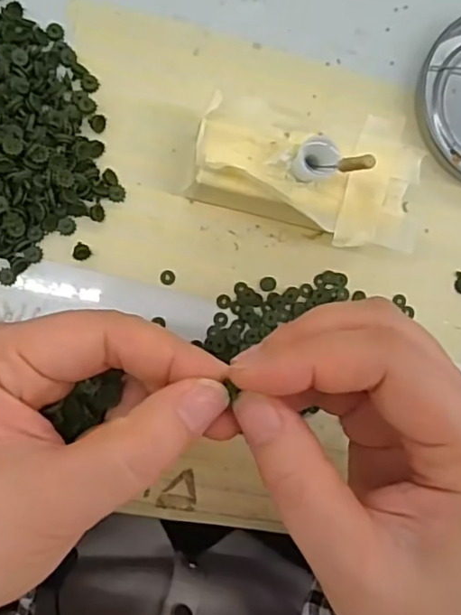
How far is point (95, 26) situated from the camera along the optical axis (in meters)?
0.232

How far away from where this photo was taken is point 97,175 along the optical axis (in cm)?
22.9

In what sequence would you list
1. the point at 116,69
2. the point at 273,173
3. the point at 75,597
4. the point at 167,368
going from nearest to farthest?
1. the point at 167,368
2. the point at 273,173
3. the point at 116,69
4. the point at 75,597

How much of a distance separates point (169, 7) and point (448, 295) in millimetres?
171

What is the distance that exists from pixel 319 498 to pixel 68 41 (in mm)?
195

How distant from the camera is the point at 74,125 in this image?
22.6 cm

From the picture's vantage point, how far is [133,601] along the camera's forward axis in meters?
0.302

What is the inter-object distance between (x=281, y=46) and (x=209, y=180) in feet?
0.265

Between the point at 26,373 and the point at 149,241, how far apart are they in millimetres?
87

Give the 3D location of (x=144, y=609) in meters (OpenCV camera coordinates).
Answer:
(-0.043, 0.150, 0.299)

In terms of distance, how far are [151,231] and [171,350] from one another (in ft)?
0.259

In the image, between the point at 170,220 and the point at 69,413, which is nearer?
the point at 69,413

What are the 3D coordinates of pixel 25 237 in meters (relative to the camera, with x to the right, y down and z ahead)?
(-0.080, -0.027, 0.225)

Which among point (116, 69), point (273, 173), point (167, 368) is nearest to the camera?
point (167, 368)

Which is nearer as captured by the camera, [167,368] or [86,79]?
[167,368]

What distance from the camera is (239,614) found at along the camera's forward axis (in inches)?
11.95

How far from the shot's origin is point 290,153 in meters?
0.214

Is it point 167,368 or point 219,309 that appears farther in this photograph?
point 219,309

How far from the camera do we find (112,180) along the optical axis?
232 millimetres

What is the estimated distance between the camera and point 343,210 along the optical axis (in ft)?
0.713

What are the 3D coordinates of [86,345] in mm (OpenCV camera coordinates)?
(-42, 11, 171)

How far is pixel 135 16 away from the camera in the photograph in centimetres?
23.6

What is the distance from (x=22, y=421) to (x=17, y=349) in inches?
0.82
